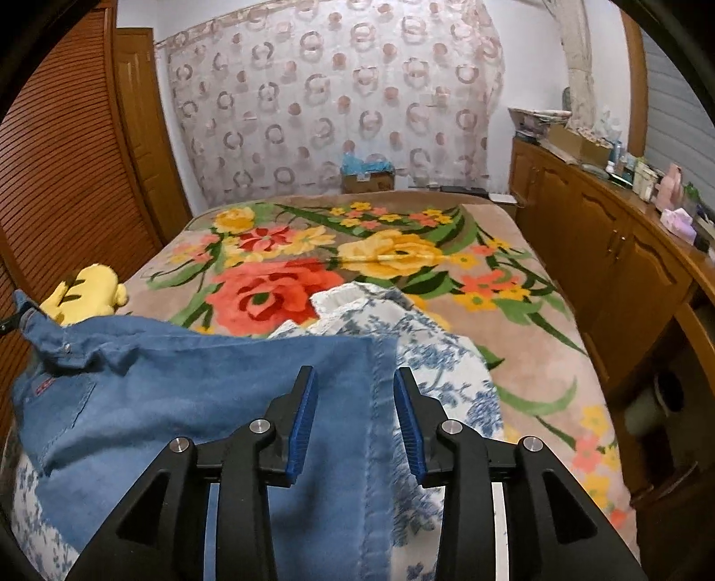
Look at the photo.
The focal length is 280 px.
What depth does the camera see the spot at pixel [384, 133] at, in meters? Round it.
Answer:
1.56
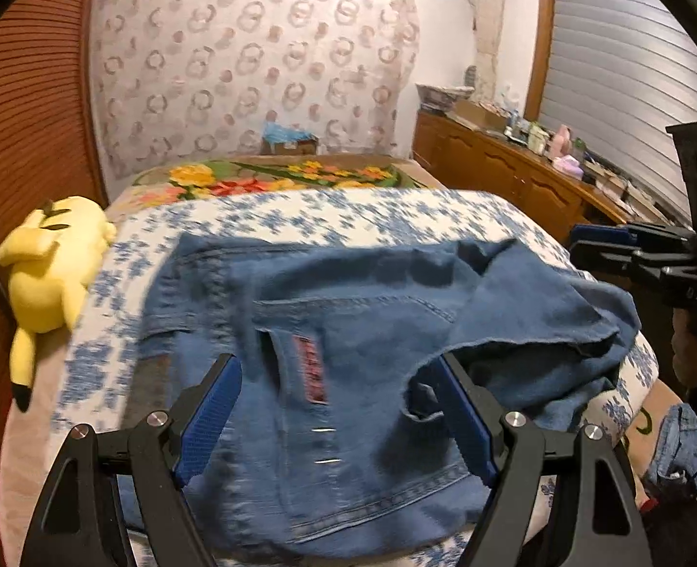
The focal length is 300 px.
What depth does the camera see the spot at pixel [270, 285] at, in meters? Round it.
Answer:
0.20
